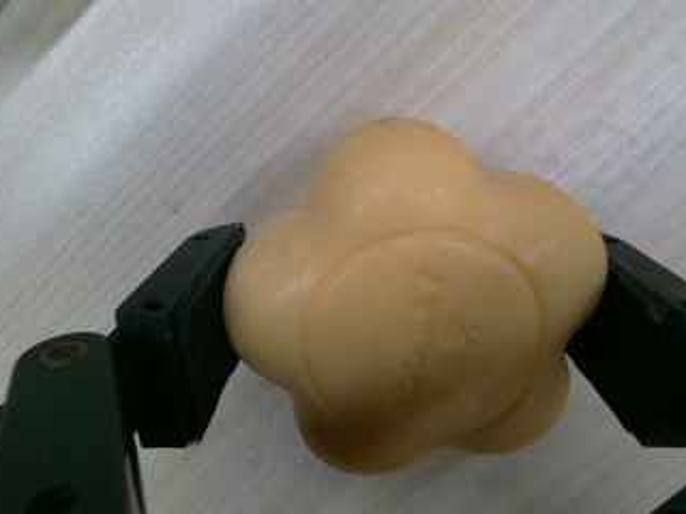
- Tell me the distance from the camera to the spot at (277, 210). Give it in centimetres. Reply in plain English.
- The spot at (277, 210) sits about 11.3 cm away.
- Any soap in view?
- yes
